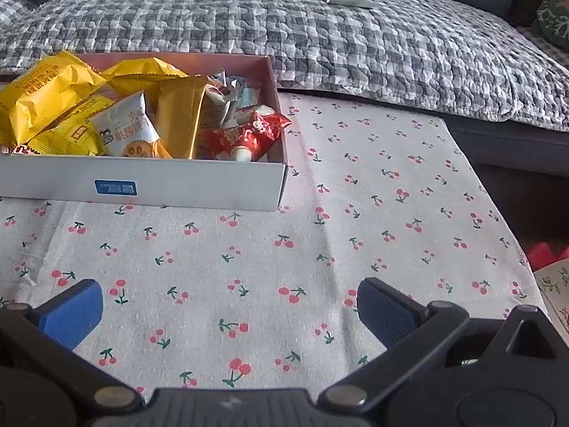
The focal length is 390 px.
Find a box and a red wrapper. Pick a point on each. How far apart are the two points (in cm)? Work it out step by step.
Box: pixel (234, 185), depth ≈ 29.0 cm
Red wrapper: pixel (243, 142), depth ≈ 29.4 cm
Difference across the image ≈ 3.3 cm
Depth difference = 29.4 - 29.0 = 0.4 cm
Distance = sqrt(difference across the image^2 + depth difference^2) = sqrt(3.3^2 + 0.4^2) = 3.3 cm
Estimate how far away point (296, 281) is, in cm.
26.0
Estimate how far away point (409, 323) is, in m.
0.089
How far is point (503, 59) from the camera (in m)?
0.476
